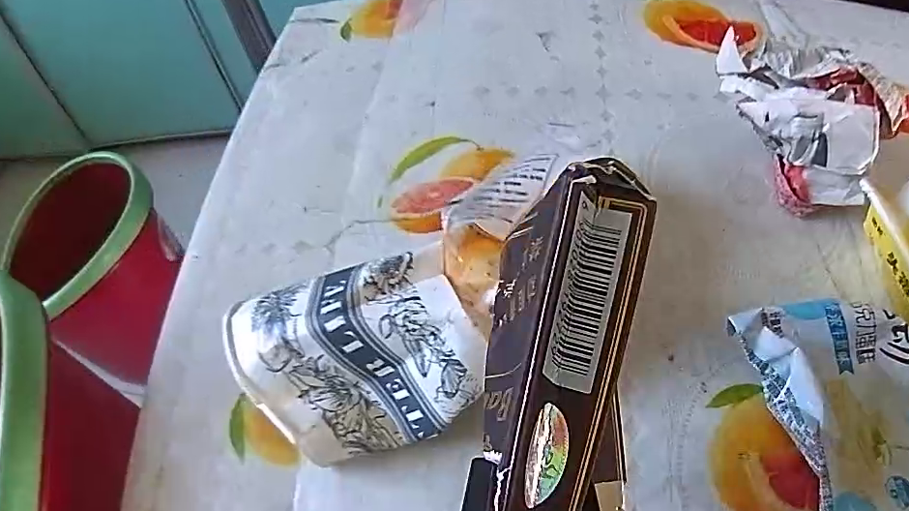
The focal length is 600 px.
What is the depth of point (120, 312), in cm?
56.8
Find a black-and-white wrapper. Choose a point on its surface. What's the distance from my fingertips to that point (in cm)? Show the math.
Where the fingertips would meet: pixel (523, 472), depth ≈ 13.1 cm
Black-and-white wrapper: pixel (367, 356), depth ≈ 18.0 cm
Forward = object depth - fingertip depth = 18.0 - 13.1 = 4.9 cm
Right of the fingertips ≈ -4.8 cm
Down from the fingertips ≈ -2.3 cm
Distance = √(forward² + right² + down²) = √(4.9² + (-4.8)² + (-2.3)²) = 7.2 cm
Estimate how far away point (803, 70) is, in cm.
20.8
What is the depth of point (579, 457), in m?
0.097
